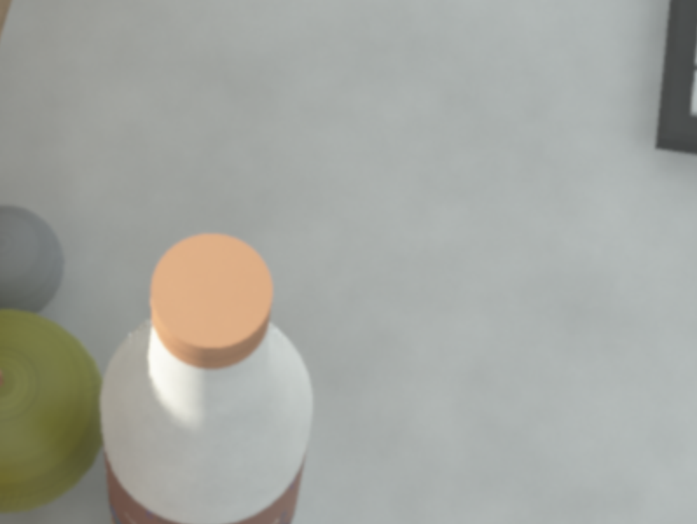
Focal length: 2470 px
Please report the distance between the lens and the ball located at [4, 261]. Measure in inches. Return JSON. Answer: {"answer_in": 31.9}
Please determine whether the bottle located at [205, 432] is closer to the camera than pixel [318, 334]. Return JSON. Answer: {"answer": true}
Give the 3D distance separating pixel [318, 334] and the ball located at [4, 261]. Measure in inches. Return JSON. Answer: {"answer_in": 4.5}
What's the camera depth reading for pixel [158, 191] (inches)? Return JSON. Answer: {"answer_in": 34.1}
